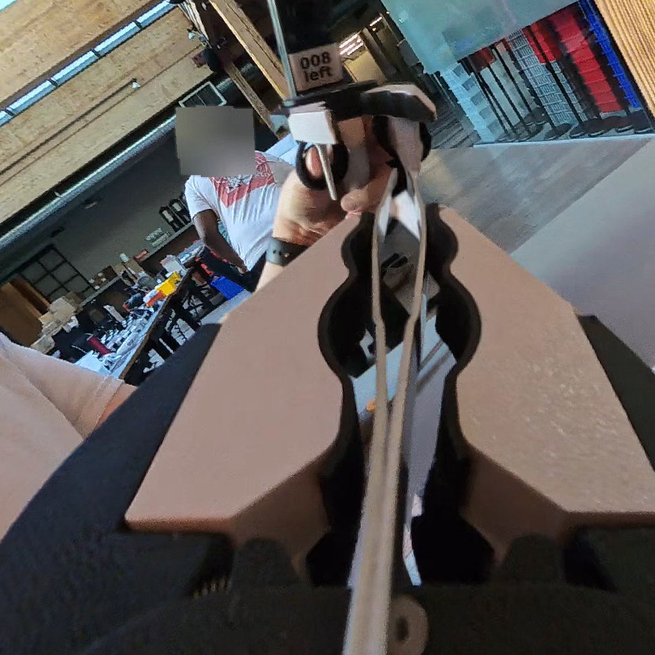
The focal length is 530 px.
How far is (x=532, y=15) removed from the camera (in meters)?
3.089

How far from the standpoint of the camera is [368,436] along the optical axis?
1.476 feet

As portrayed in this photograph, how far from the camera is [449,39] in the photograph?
4.238 metres

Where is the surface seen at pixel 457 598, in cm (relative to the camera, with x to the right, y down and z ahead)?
(1.4, 2.6, 5.5)

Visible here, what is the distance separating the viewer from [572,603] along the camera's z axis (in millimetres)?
53

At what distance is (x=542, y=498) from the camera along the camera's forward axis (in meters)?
0.065

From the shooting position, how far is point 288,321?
9.7 cm

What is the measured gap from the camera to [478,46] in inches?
155.53

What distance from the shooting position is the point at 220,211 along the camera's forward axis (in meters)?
2.117

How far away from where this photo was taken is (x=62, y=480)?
3.04 inches
